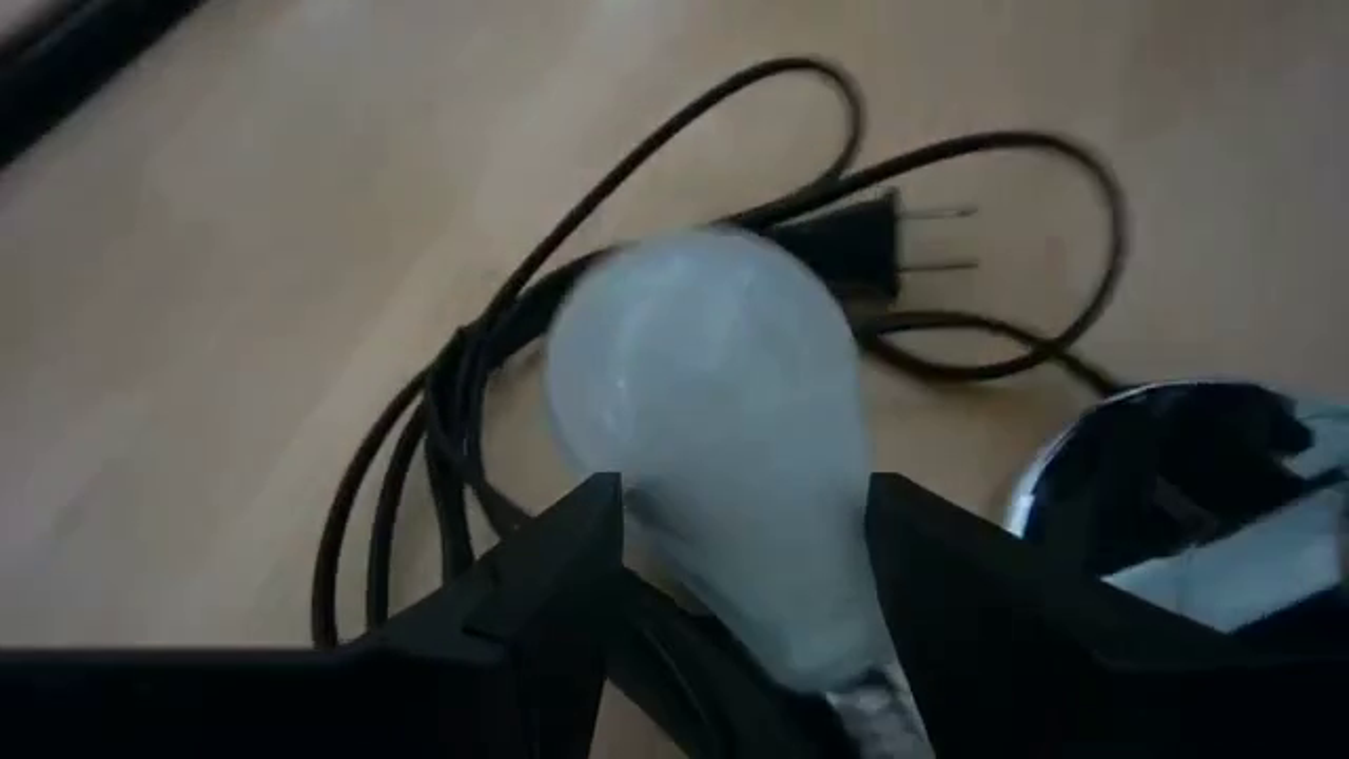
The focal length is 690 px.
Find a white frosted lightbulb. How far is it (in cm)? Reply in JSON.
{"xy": [700, 376], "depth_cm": 11.8}
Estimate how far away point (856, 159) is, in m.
0.203
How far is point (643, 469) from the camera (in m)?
0.119
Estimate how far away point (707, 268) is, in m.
0.125
